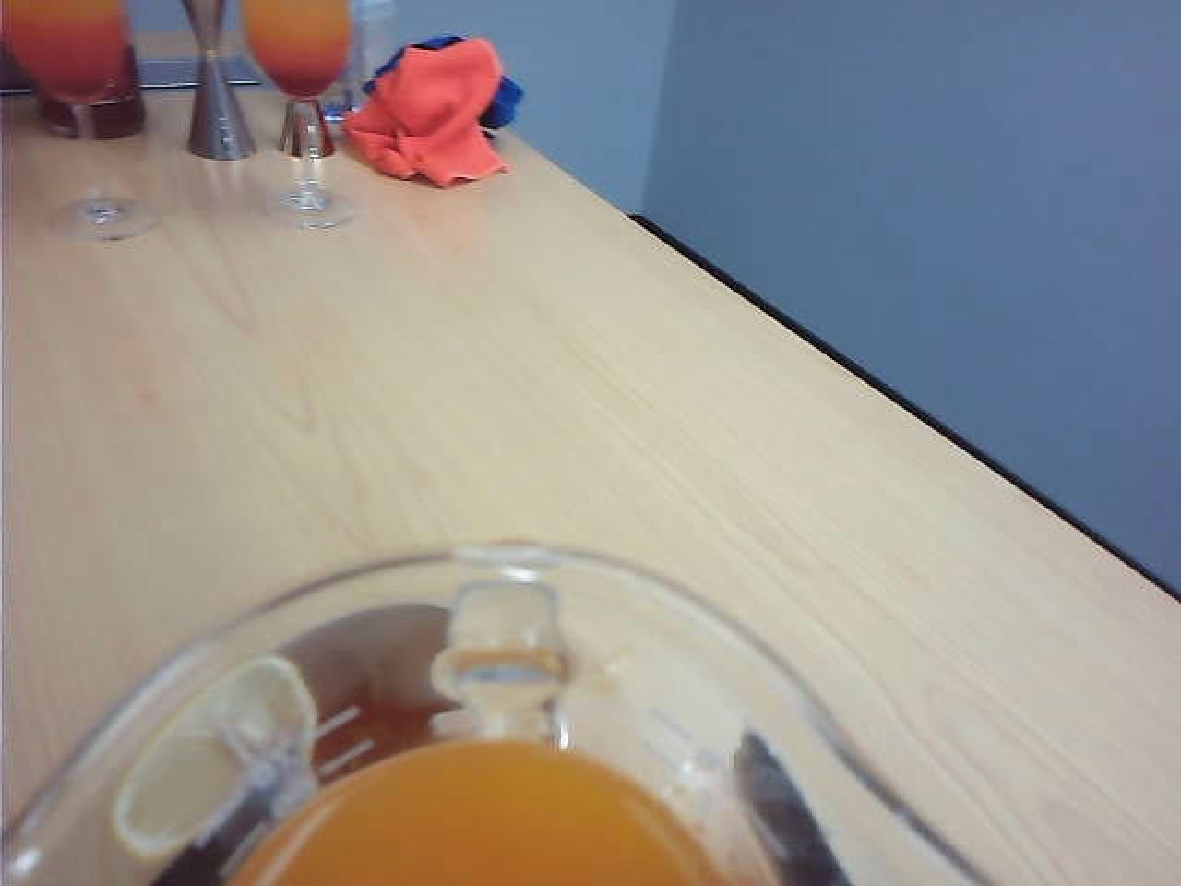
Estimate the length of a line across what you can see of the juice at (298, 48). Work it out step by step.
Real size ≈ 6.7 cm
Endpoints: (251, 48), (347, 48)
Size in pixels = 347 - 251 = 96 px
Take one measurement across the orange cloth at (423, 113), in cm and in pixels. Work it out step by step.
Real size ≈ 13.3 cm
Endpoints: (345, 118), (481, 111)
Size in pixels = √((481 - 345)² + (118 - 111)²) = 136 px
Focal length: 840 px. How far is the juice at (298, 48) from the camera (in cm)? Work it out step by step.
Distance = focal length · real size / size in pixels = 840 · 6.7 / 96 = 58.6 cm
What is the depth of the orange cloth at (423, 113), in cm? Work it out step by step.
Distance = focal length · real size / size in pixels = 840 · 13.3 / 136 = 82.1 cm
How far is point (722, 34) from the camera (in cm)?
214.2
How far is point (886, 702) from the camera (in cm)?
39.5
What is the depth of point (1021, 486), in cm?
176.9
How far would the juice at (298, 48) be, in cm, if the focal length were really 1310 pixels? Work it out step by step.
Distance = focal length · real size / size in pixels = 1310 · 6.7 / 96 = 91.4 cm
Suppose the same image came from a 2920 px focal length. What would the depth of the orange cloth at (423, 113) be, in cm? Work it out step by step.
Distance = focal length · real size / size in pixels = 2920 · 13.3 / 136 = 285.6 cm
